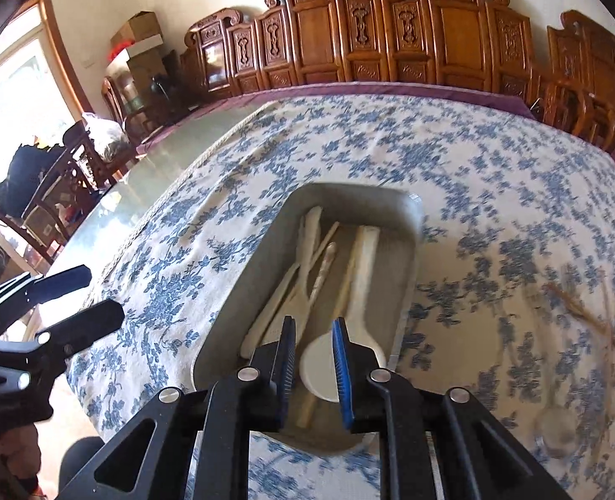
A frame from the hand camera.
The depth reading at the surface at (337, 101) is 550mm.
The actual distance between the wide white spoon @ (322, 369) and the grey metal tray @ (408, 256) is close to 132mm.
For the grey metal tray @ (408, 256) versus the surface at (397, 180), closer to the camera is the grey metal tray @ (408, 256).
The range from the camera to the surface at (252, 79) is 1263mm.
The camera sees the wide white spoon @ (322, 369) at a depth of 157mm.
